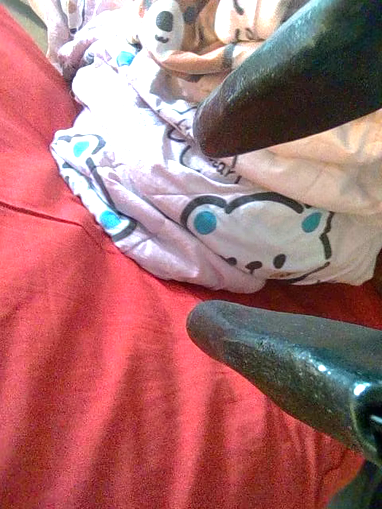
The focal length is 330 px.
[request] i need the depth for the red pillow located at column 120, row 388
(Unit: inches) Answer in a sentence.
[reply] It's roughly 7.4 inches from the lens.
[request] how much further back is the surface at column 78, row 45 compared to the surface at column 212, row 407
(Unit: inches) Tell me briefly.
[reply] Something like 12.9 inches.
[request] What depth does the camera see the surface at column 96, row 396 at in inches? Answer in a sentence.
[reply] The depth is 6.8 inches.
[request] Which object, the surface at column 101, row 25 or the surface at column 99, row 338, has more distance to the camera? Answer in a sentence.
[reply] The surface at column 101, row 25 is further away.
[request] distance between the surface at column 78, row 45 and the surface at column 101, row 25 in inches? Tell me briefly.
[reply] ~2.1 inches
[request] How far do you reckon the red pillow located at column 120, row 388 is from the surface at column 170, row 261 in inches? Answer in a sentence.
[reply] It comes to 7.9 inches.
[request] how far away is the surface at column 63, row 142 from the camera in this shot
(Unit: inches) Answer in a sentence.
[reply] That's 16.5 inches.
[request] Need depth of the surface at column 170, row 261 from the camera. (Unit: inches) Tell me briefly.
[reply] Roughly 14.8 inches from the viewpoint.
